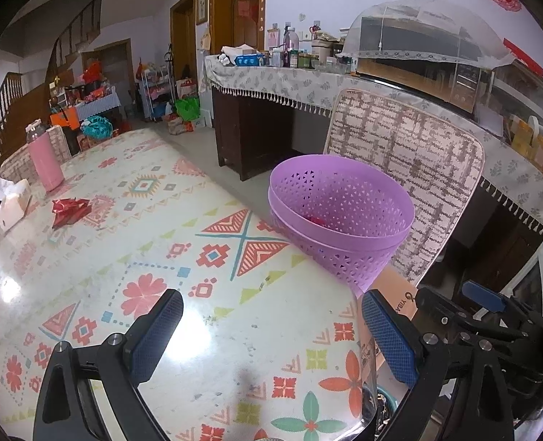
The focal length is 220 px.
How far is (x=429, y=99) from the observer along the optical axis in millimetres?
568

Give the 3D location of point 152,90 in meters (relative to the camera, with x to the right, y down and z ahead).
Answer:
(-2.050, -2.263, 2.961)

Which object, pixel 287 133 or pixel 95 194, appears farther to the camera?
pixel 287 133

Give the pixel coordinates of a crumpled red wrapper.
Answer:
(70, 211)

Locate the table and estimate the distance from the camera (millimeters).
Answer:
(137, 262), 214 millimeters

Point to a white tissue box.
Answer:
(12,208)

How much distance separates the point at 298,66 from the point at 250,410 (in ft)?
4.191

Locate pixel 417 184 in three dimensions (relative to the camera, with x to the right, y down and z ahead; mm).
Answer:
(346, -89, 442)

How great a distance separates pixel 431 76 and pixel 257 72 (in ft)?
2.966

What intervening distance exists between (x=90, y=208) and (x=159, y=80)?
3922mm

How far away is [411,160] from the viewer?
0.432 m

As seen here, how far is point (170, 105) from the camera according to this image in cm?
321.9

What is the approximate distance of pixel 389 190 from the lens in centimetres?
33.0

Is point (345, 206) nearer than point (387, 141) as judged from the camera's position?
Yes

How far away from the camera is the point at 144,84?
9.341ft

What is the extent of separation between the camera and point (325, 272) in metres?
0.214

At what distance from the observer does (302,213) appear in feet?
1.397

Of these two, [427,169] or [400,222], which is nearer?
[400,222]

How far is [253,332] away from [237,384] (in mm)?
47

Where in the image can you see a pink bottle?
[45, 161]

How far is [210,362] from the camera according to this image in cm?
14.4
